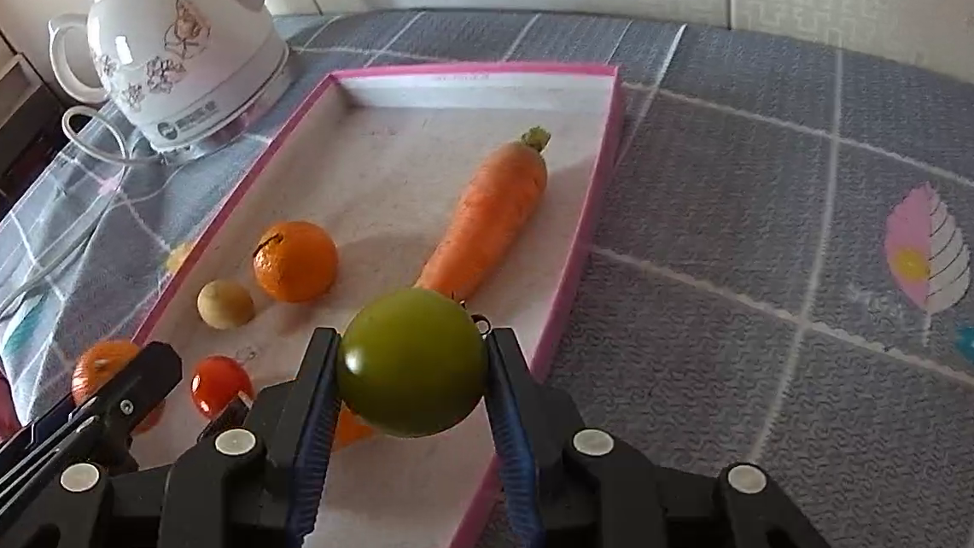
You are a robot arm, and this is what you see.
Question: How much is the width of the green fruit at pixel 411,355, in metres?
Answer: Just about 0.032 m.

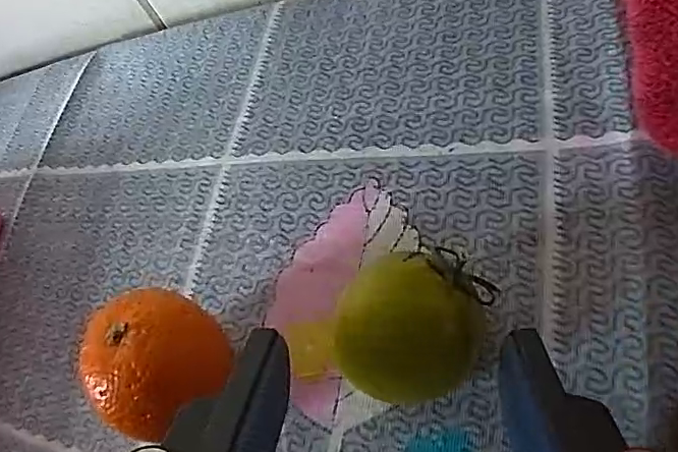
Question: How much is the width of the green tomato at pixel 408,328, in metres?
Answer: Just about 0.031 m.

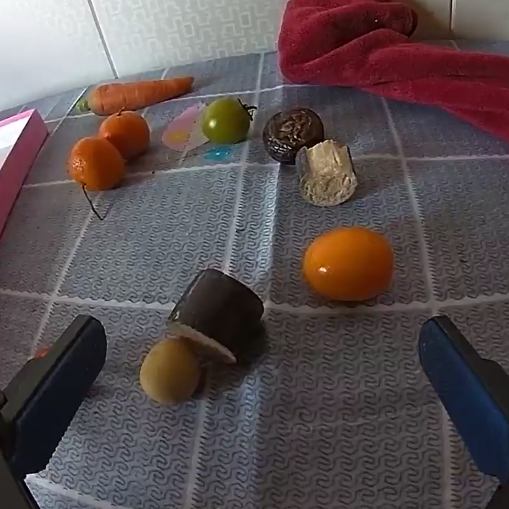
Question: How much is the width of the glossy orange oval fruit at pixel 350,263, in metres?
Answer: Just about 0.040 m.

